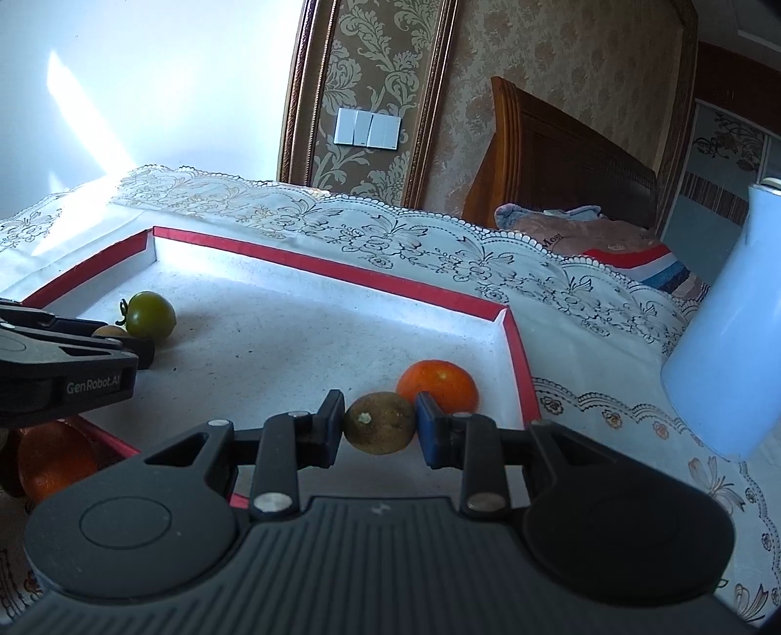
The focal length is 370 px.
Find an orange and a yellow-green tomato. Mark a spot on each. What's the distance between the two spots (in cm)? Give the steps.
Orange: pixel (451, 387), depth ≈ 17.6 cm
Yellow-green tomato: pixel (147, 316), depth ≈ 18.8 cm
Difference across the image ≈ 17.9 cm
Depth difference = 18.8 - 17.6 = 1.2 cm
Straight-line distance = √(difference across the image² + depth difference²) = √(17.9² + 1.2²) = 17.9 cm
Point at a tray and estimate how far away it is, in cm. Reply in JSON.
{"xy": [275, 327], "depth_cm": 24.3}
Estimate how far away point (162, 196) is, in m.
0.454
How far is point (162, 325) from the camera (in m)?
0.195
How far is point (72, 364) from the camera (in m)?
0.089
